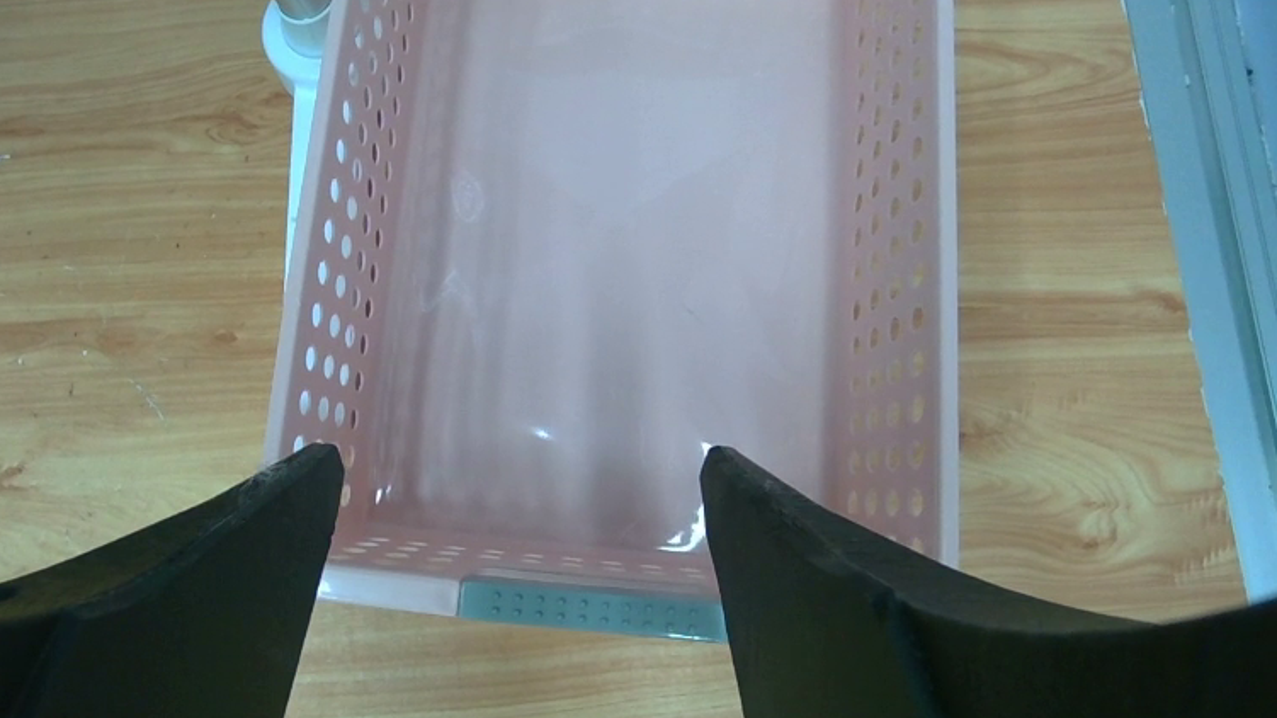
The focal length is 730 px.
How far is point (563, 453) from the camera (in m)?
0.302
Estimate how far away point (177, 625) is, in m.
0.084
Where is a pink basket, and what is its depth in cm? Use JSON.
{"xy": [623, 262], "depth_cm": 31.5}
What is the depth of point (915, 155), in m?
0.248
